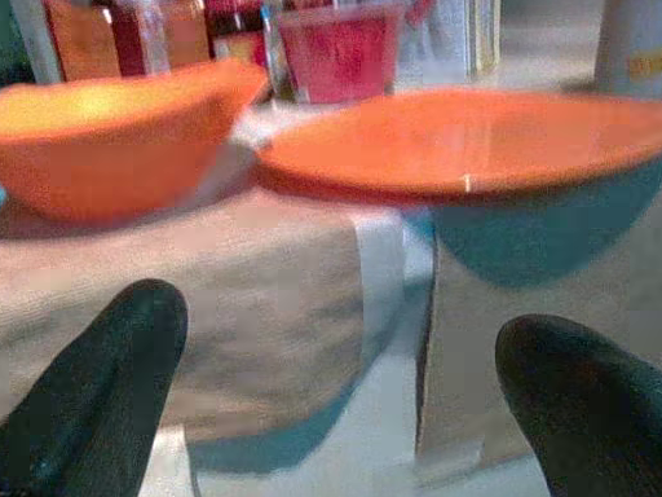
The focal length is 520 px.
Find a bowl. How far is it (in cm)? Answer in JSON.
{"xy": [340, 49], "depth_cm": 49.4}
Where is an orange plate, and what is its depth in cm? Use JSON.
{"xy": [101, 150], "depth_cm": 21.8}
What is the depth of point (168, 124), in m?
0.23
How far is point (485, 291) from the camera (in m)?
0.29
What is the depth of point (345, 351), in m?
0.27
